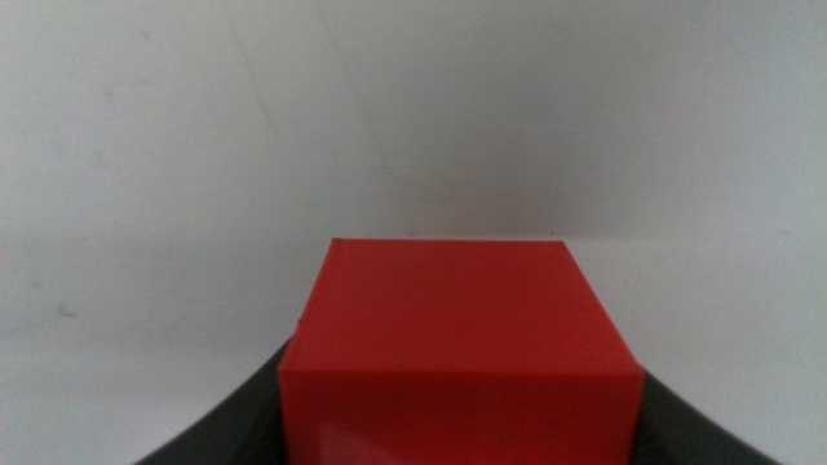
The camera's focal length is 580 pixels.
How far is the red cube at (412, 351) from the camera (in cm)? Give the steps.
Real size ≈ 5.5 cm
Opposite edges: (286, 351), (629, 351)
Apparent size = 629 - 286 = 343 px
Depth = focal length × real size / apparent size = 580 × 5.5 / 343 = 9.3 cm
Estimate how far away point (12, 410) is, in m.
0.186
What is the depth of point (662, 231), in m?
0.166
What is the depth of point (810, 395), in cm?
17.8
